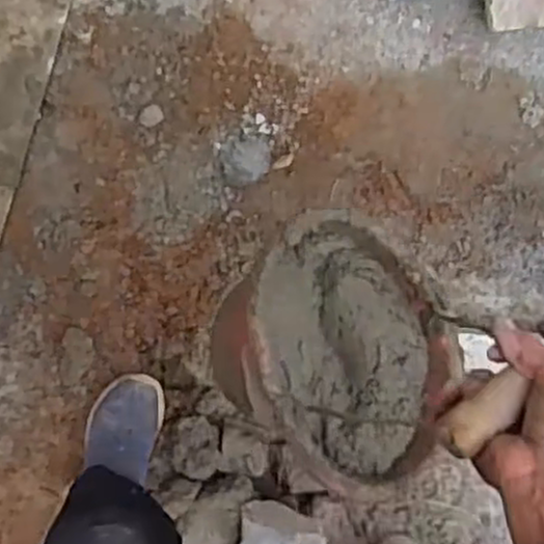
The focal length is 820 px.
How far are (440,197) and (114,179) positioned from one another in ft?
1.71

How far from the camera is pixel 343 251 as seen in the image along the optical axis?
2.944 feet

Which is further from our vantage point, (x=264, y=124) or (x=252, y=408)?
(x=264, y=124)

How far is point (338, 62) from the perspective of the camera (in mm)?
1238

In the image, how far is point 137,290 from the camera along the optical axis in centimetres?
130.8

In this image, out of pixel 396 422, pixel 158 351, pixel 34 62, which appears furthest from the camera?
pixel 158 351

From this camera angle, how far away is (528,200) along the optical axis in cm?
133.3

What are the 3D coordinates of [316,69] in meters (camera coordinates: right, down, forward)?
(0.068, -0.311, 1.236)

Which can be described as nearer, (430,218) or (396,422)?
(396,422)

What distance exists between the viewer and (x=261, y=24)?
48.00 inches

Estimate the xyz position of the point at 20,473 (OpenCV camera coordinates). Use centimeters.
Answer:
(-39.6, 31.7, 130.5)

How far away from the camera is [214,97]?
4.133 feet

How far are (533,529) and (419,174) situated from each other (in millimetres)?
815

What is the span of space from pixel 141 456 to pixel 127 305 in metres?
0.23

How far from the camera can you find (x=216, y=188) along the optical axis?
1.30 meters

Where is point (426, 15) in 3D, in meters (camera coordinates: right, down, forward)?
(0.237, -0.395, 1.235)

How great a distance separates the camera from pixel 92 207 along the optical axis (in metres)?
1.27

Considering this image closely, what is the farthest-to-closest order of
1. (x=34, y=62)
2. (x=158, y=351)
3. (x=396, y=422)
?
(x=158, y=351) → (x=34, y=62) → (x=396, y=422)

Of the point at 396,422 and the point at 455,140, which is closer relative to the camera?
the point at 396,422

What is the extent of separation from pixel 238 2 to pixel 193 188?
0.969 feet

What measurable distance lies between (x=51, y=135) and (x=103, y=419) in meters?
0.45

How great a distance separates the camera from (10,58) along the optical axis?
3.852 ft

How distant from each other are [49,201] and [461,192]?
2.146 ft
